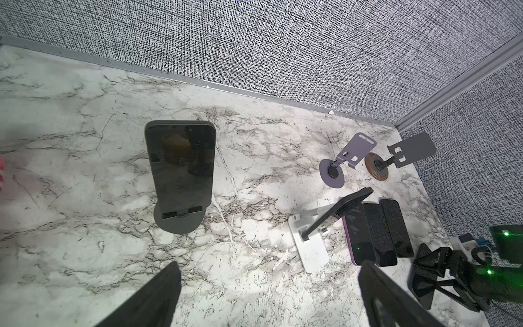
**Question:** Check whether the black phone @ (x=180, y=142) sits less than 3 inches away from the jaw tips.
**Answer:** no

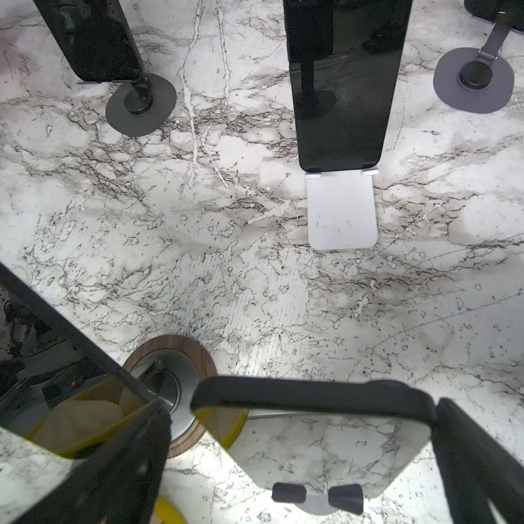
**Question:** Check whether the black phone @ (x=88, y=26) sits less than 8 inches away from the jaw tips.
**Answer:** no

